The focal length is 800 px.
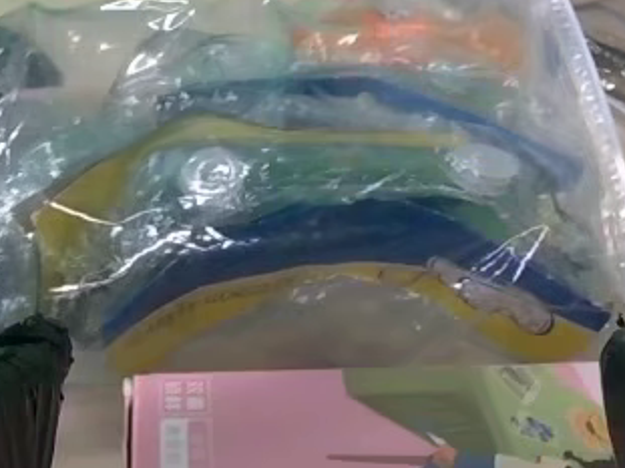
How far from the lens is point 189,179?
0.247 m

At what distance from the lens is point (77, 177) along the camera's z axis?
0.251 m

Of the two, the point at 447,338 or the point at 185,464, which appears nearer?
the point at 185,464

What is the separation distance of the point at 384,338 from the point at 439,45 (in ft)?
0.654

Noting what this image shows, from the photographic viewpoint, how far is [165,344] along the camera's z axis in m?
0.243

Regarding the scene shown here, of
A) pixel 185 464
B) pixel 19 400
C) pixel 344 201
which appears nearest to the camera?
pixel 19 400

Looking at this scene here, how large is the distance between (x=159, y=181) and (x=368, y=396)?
0.315 feet

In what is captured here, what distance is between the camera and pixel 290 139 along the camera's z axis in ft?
0.870

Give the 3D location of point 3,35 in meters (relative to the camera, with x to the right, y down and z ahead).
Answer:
(-0.143, -0.092, 0.361)

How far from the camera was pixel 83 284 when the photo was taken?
0.236 meters

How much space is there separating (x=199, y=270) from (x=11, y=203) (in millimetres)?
68

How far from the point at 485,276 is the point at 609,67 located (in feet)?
0.903

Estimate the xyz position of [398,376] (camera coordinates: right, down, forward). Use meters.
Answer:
(0.023, 0.039, 0.213)

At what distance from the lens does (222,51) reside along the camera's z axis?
31.2 centimetres

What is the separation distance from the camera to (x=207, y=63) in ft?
0.999

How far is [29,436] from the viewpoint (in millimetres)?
82

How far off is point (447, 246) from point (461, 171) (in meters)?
0.029

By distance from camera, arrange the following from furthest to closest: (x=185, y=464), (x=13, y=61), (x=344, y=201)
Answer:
(x=13, y=61), (x=344, y=201), (x=185, y=464)

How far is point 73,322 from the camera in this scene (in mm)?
239

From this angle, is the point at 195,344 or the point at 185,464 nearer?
the point at 185,464

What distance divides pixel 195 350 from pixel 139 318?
0.021 meters

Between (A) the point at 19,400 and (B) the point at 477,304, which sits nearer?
(A) the point at 19,400

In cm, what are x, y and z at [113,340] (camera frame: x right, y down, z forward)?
(-6.2, 3.3, 24.0)
